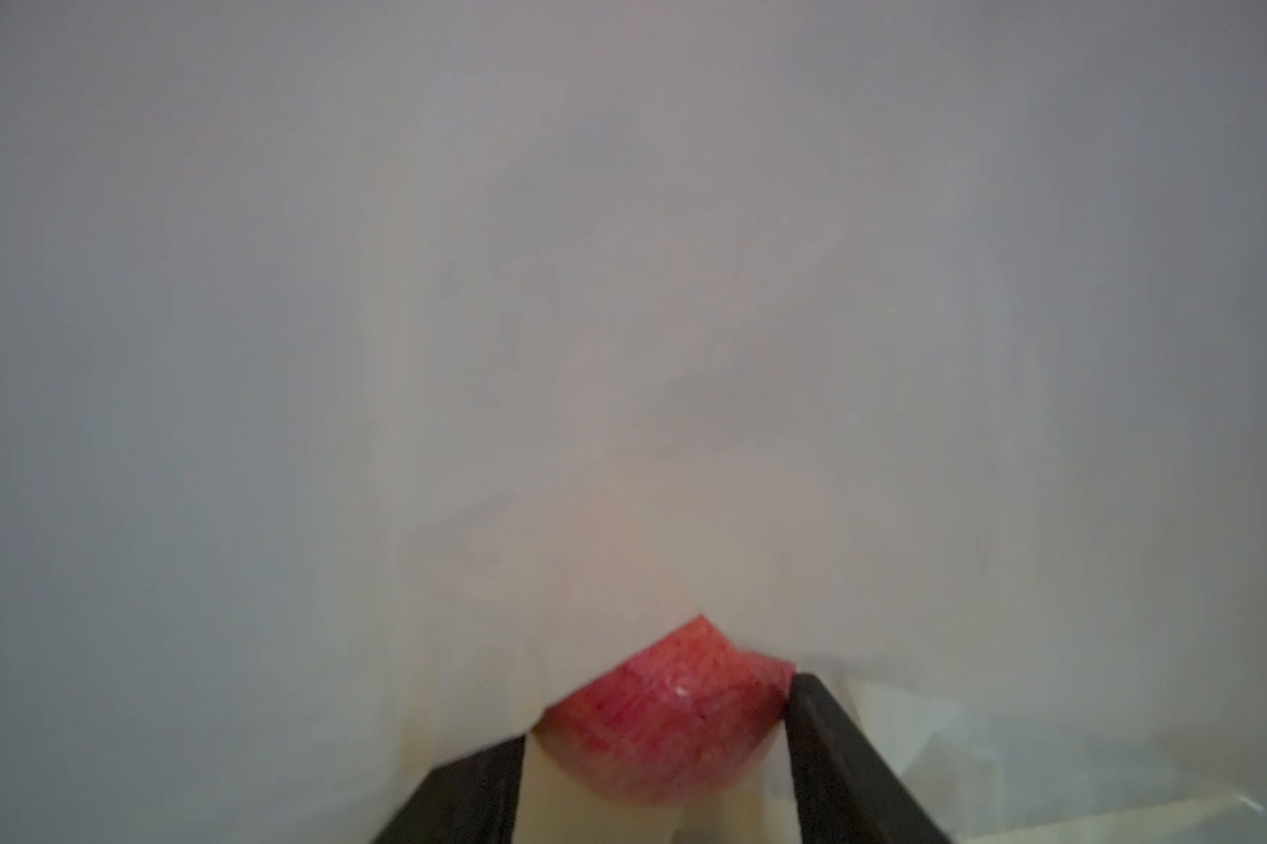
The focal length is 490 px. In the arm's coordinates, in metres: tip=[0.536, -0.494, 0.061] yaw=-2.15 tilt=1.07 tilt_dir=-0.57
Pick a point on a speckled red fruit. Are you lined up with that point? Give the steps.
Speckled red fruit: at (666, 718)
Spot straight below the gripper: (655, 701)
Offset right in the picture ≈ 0.002 m
Offset up in the picture ≈ -0.003 m
Picture right, in the arm's axes = (cos(yaw), sin(yaw)) = (cos(-2.15), sin(-2.15)) = (-0.547, -0.837)
Picture up, in the arm's axes = (-sin(yaw), cos(yaw)) = (0.837, -0.547)
Move = offset right · picture right + offset up · picture up = 0.002 · (-0.547, -0.837) + (-0.003) · (0.837, -0.547) = (-0.004, 0.000) m
Target = tip + move = (0.536, -0.494) + (-0.004, 0.000) = (0.532, -0.494) m
Distance to move = √((-0.004)² + 0.000²) = 0.004 m
Lined up (within 0.02 m)? 0.004 < 0.02, so yes
